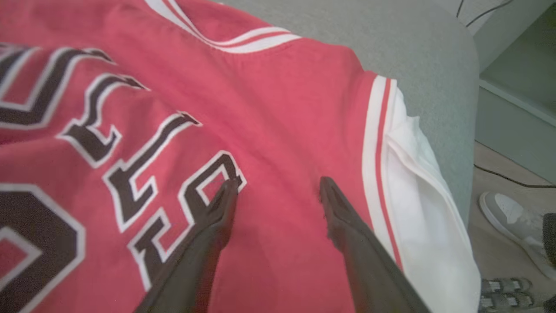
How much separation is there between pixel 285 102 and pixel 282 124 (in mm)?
17

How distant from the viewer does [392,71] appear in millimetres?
202

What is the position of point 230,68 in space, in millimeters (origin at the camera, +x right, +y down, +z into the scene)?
(-31, -63, 136)

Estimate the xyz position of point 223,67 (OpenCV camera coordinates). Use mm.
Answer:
(-34, -61, 130)

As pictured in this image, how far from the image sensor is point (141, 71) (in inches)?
4.76

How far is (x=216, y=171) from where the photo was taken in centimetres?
10.8

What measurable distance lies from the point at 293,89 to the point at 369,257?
0.358 ft

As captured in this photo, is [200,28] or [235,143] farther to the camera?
[200,28]

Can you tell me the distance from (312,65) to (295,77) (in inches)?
0.60

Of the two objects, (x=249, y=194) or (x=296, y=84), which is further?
(x=296, y=84)

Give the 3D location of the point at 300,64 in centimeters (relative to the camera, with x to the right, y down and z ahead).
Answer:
(1.5, -7.0, 14.5)

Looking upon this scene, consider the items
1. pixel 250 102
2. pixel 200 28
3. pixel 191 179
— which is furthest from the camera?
pixel 200 28

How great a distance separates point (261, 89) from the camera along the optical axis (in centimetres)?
13.6

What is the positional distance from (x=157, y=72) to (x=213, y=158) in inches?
2.50

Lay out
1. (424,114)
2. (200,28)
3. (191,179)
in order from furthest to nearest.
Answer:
1. (424,114)
2. (200,28)
3. (191,179)

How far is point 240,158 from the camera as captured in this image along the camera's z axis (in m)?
0.115

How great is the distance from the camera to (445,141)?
18.1 cm

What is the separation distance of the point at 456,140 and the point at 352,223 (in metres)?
0.177

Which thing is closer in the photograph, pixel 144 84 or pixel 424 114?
pixel 144 84

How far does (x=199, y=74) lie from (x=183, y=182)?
0.213 ft

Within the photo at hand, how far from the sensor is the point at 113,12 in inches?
5.16

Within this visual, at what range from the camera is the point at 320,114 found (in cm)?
13.5

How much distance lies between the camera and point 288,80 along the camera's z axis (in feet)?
0.461
